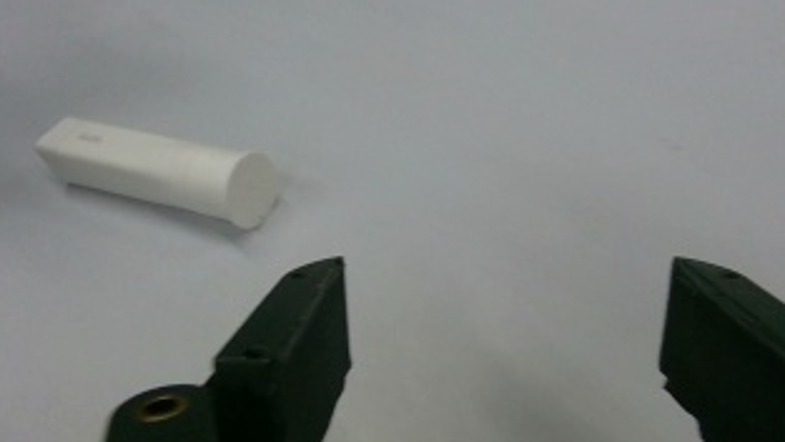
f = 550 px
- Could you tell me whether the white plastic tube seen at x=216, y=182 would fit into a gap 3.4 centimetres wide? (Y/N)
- Y
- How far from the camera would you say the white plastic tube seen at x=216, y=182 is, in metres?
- About 0.176 metres
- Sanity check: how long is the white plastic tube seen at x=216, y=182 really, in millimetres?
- About 91 millimetres
